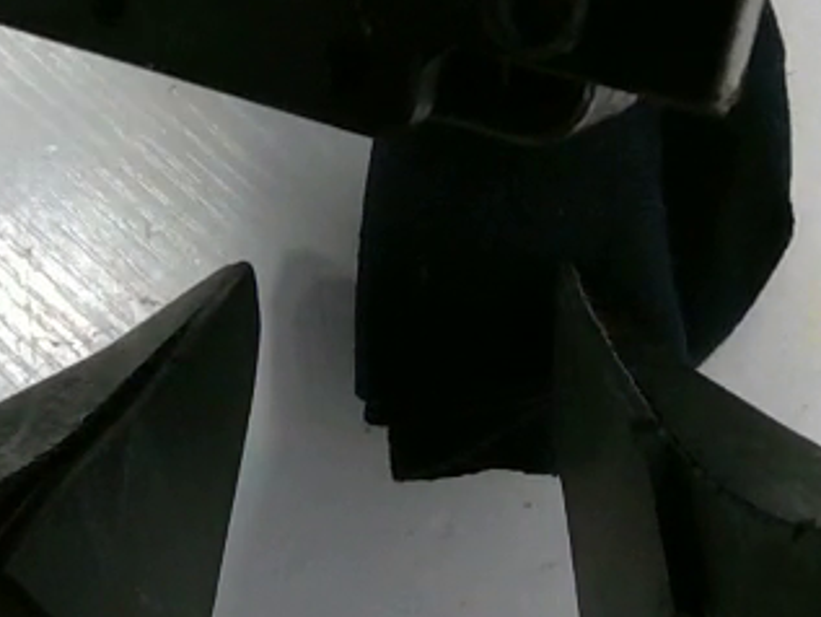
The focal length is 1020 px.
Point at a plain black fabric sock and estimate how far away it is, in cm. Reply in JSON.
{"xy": [664, 203], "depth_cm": 15.8}
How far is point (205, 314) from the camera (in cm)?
12.2
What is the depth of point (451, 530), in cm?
16.7
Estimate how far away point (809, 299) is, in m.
0.17
